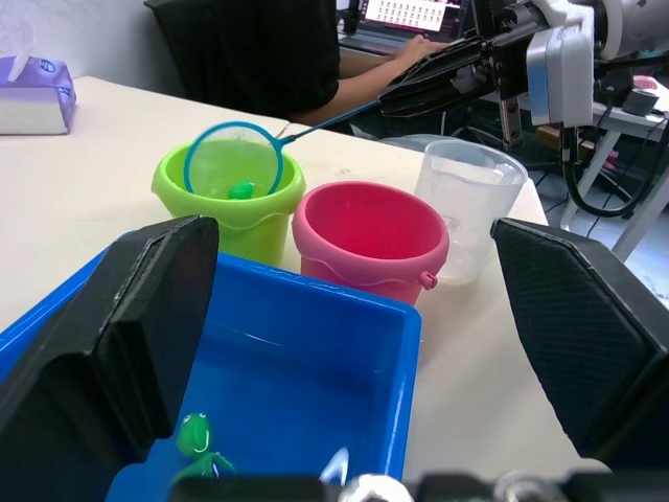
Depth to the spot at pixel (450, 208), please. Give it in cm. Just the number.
34.1

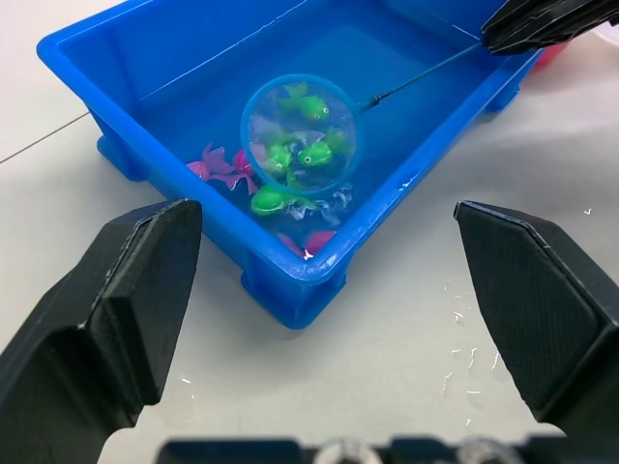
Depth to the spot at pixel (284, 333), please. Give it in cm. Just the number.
21.8

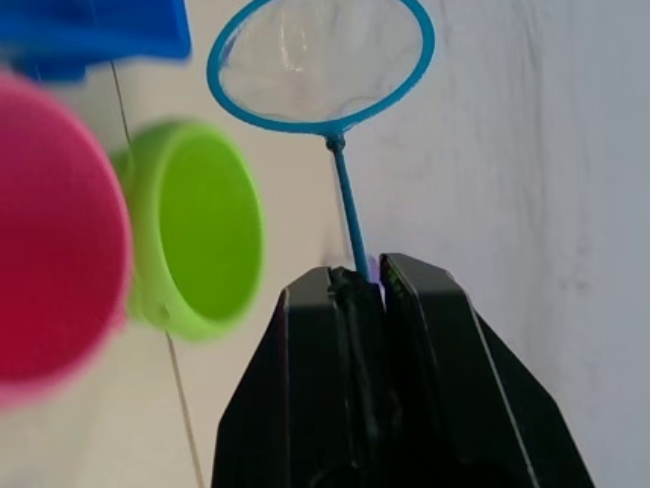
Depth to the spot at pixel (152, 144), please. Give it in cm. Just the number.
28.1

